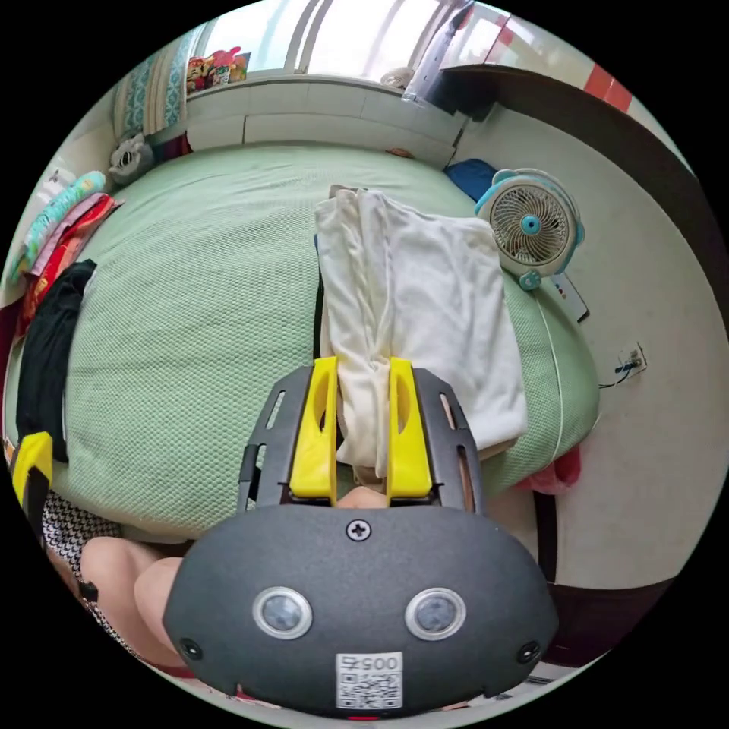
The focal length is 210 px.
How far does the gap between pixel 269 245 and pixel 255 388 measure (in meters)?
0.29

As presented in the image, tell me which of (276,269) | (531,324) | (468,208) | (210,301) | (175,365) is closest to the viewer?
(175,365)

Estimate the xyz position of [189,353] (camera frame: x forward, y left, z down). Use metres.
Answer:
(0.240, 0.254, -0.023)

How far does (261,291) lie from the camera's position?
0.30 m

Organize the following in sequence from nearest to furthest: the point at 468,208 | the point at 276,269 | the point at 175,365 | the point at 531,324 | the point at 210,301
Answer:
the point at 175,365 < the point at 210,301 < the point at 276,269 < the point at 531,324 < the point at 468,208

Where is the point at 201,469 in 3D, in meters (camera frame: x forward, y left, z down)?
(0.192, 0.199, 0.119)

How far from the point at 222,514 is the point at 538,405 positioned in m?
0.54

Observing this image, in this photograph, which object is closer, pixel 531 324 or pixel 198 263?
pixel 198 263

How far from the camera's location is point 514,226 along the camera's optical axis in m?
0.39

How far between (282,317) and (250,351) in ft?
0.23

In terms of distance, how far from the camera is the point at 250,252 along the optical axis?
13.04 inches

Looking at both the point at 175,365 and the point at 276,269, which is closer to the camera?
the point at 175,365

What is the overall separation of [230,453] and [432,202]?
897 millimetres

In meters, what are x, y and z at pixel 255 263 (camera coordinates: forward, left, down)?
(0.320, 0.199, -0.188)

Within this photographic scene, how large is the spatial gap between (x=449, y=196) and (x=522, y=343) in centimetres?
75.8

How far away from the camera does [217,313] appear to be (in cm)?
27.1

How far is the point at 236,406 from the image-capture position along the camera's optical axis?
0.23 metres

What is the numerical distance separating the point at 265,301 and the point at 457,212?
2.498ft

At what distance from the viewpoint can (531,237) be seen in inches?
14.94

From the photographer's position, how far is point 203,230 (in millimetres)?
333

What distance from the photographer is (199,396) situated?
22.5 centimetres

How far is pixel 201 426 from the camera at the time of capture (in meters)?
0.21

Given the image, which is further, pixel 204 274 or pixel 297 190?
pixel 297 190
